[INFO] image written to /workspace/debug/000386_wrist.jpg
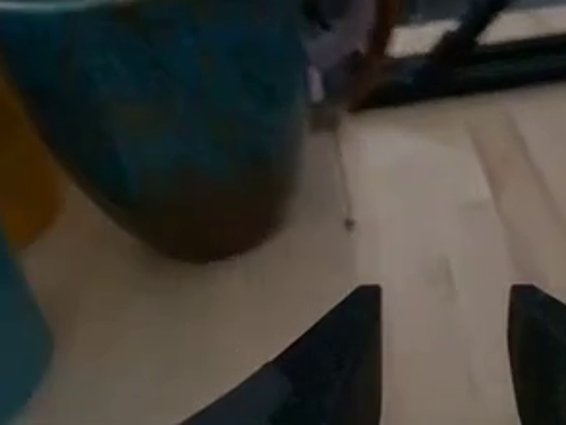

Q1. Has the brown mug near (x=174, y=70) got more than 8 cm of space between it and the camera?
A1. Yes

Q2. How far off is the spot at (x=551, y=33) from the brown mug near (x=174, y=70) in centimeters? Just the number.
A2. 56.5

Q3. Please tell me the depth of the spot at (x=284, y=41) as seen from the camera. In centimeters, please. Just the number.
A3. 21.4

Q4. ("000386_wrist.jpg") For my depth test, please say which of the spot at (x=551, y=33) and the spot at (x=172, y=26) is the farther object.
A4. spot at (x=551, y=33)

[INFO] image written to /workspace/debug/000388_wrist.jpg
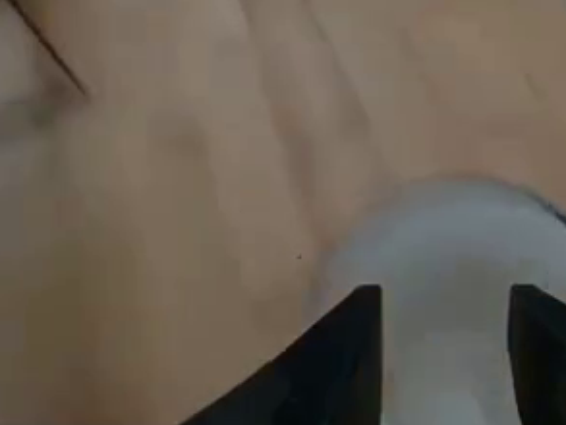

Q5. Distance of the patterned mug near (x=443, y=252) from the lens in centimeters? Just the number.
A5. 19.1

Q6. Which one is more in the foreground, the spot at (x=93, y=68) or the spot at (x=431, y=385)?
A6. spot at (x=431, y=385)

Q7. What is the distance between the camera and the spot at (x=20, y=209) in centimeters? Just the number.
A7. 38.8

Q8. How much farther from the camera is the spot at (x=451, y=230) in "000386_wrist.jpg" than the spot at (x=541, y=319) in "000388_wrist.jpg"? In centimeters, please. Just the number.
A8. 37.5

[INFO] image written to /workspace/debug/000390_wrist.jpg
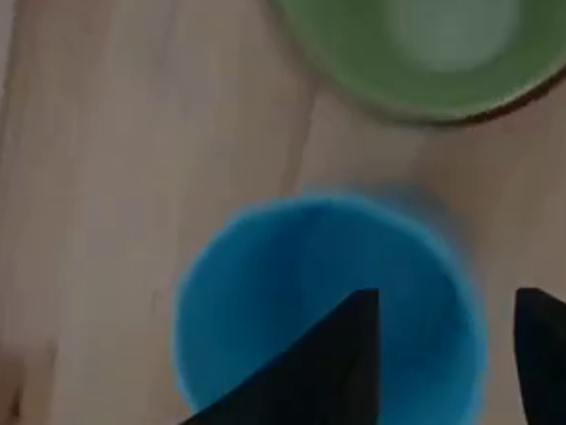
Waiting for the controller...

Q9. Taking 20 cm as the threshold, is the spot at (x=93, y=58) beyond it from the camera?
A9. Yes

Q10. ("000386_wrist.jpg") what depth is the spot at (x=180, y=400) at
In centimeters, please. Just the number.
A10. 20.3

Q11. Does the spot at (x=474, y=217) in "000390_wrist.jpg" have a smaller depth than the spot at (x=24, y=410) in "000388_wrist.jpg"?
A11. Yes

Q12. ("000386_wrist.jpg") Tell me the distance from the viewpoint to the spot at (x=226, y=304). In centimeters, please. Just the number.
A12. 23.2

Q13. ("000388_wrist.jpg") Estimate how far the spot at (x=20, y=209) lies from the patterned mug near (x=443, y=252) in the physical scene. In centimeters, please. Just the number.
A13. 27.9

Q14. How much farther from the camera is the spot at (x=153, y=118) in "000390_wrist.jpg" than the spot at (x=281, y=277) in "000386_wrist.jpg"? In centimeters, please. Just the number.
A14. 4.4

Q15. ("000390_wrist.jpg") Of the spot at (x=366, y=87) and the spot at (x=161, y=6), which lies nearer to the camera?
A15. spot at (x=366, y=87)

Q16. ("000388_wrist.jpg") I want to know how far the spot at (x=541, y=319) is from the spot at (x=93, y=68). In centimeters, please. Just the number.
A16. 40.5

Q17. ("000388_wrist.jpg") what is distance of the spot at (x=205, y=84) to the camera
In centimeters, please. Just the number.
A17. 40.8

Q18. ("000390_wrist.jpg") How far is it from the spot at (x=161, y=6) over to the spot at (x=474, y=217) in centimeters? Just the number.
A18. 15.7

